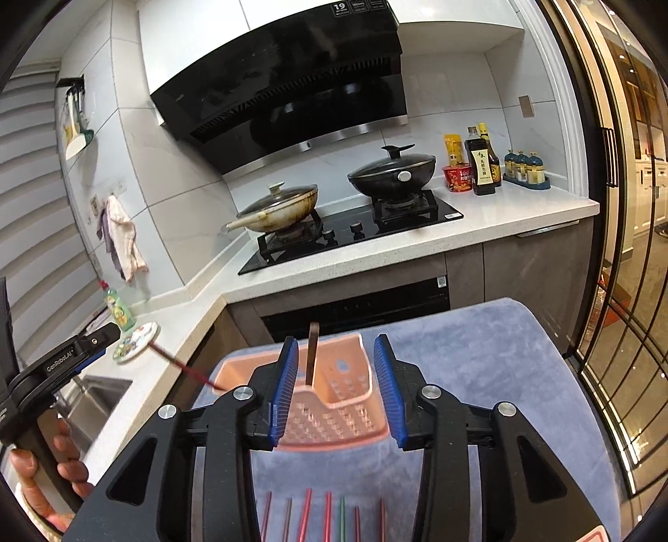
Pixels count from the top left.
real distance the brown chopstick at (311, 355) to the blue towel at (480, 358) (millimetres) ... 282
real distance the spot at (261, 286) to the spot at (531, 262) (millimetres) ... 838
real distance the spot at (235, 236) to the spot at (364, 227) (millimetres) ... 667
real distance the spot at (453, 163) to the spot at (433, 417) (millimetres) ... 1193
